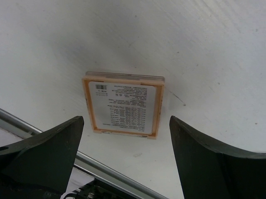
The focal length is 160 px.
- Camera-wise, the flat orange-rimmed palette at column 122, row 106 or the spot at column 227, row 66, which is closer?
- The spot at column 227, row 66
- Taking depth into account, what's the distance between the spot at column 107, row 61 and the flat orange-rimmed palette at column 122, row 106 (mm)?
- About 43 millimetres
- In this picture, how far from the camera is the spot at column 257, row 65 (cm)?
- About 12.2 centimetres
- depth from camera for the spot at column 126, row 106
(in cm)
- About 15.2 centimetres
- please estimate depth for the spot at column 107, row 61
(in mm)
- About 136 millimetres
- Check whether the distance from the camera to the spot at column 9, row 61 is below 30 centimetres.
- Yes
